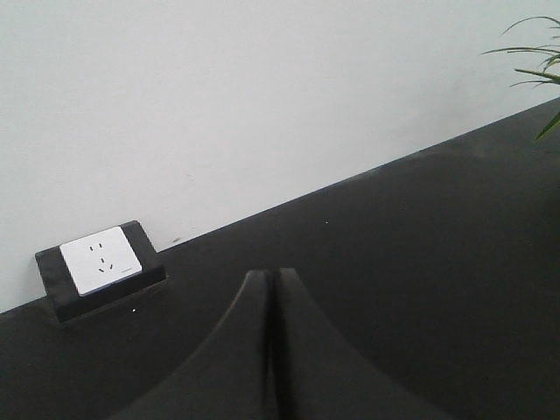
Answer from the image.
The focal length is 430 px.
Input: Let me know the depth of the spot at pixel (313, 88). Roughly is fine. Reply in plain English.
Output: 82 centimetres or so.
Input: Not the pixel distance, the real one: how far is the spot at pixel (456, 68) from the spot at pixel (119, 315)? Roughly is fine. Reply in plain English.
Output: About 95 centimetres.
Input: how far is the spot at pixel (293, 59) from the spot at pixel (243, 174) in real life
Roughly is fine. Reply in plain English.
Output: 23 centimetres
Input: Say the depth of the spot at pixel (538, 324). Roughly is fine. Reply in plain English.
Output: Around 47 centimetres.
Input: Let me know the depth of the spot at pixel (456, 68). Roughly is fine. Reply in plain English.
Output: The spot at pixel (456, 68) sits about 106 centimetres away.
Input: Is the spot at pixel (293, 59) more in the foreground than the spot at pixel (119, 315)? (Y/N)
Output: N
